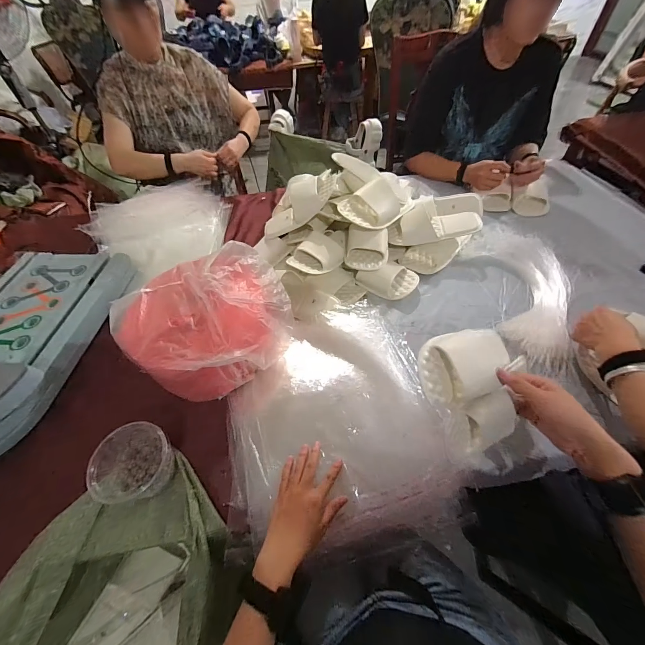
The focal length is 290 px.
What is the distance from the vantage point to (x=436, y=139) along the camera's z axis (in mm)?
1007

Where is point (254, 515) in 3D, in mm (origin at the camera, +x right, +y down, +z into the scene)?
(-103, 294, 447)

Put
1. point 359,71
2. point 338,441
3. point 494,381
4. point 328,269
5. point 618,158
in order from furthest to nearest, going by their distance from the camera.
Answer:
point 359,71, point 618,158, point 328,269, point 338,441, point 494,381

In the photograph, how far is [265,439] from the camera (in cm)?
50.6

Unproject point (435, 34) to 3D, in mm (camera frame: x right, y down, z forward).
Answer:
(458, -1168, 1190)

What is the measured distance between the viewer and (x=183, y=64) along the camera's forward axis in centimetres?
97.8

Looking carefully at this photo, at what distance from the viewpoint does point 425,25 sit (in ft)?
4.484

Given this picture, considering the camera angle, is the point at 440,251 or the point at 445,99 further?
the point at 445,99

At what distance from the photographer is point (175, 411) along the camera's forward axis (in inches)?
23.78

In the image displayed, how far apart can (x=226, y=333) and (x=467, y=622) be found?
1.758 feet

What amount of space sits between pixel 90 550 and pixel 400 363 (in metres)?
0.583

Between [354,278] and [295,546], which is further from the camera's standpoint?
[354,278]

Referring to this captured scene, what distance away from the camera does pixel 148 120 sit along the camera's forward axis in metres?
0.987

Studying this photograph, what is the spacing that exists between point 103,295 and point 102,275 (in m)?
0.053

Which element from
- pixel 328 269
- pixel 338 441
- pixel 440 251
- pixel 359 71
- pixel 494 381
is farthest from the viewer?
pixel 359 71

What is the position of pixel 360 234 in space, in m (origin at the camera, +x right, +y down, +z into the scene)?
(0.093, -0.216, 0.720)

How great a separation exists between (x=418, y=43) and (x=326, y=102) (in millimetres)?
1079

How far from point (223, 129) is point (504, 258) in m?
1.098

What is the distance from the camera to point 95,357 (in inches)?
23.64

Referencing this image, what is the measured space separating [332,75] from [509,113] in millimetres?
1488

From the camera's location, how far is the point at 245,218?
92.9cm

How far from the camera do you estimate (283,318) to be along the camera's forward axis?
55.2 cm
